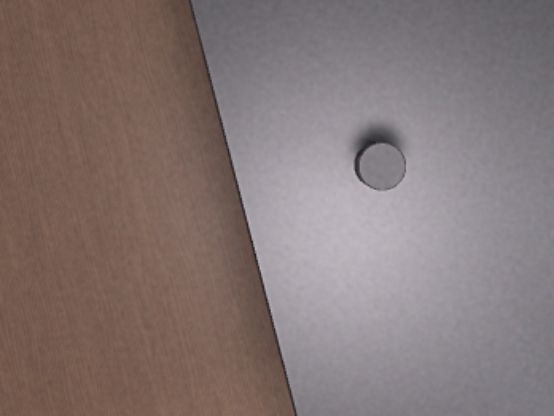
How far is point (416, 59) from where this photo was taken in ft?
2.79

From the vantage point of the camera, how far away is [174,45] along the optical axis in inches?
63.59

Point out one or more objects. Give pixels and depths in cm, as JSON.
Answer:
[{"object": "cylinder", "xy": [379, 166], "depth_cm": 77.6}]

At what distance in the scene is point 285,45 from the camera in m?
0.85

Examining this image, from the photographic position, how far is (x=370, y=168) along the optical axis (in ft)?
2.55
